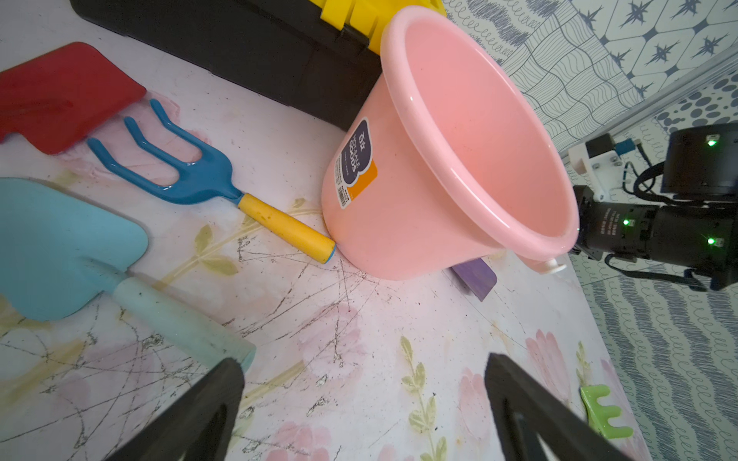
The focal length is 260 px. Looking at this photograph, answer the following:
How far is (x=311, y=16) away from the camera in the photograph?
246mm

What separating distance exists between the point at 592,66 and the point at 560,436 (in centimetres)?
77.4

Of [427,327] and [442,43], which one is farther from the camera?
[427,327]

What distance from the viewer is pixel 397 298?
12.42 inches

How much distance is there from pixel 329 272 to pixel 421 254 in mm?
109

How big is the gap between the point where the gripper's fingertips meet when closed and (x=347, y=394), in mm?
175

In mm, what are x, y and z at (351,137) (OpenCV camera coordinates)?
(-12, -72, 229)

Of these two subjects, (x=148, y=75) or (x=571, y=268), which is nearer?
(x=148, y=75)

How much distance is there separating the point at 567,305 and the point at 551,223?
45.2cm

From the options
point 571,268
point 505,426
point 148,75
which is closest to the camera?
point 505,426

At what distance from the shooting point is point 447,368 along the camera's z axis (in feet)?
1.02

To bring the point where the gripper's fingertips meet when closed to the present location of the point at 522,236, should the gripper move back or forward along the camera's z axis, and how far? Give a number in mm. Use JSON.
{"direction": "forward", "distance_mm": 56}

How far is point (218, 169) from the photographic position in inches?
10.03

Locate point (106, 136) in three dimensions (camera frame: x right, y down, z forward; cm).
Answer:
(-22.5, -7.2, 22.5)

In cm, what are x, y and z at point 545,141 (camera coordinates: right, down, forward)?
(18.7, -8.0, 26.6)

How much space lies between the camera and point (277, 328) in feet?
0.76

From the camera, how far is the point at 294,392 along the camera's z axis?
0.22 meters

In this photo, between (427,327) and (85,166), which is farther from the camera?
(427,327)

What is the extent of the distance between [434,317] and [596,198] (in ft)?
0.81

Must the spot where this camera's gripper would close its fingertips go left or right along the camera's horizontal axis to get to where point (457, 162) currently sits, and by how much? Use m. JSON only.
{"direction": "right", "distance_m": 0.051}

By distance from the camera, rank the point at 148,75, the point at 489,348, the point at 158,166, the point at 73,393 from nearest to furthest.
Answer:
the point at 73,393 < the point at 158,166 < the point at 148,75 < the point at 489,348

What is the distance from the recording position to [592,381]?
470mm

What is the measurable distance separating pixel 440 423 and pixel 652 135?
82.5cm

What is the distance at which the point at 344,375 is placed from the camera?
24.5 cm

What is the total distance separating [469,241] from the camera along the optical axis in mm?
183

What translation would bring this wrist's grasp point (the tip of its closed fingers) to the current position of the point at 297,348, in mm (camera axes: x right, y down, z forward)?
(-60, 54, 138)

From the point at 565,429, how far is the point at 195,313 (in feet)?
0.69
